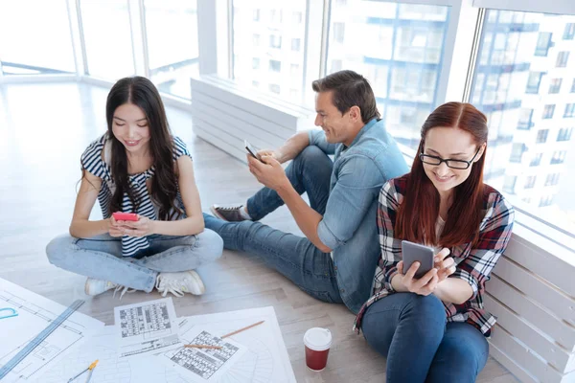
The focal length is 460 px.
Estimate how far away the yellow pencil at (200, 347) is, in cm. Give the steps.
Edges: (184, 345), (222, 348)
True span parallel to the image plane ≈ 11.8 cm
Span in the image = √((222 - 184)² + (348 - 345)²) = 38 px
Depth = focal length · true span / span in the image = 460 · 11.8 / 38 = 142.8 cm
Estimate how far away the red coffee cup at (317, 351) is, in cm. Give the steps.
Edges: (317, 327), (317, 371)
True span parallel to the image plane ≈ 13.1 cm
Span in the image = 371 - 327 = 44 px
Depth = focal length · true span / span in the image = 460 · 13.1 / 44 = 137.0 cm
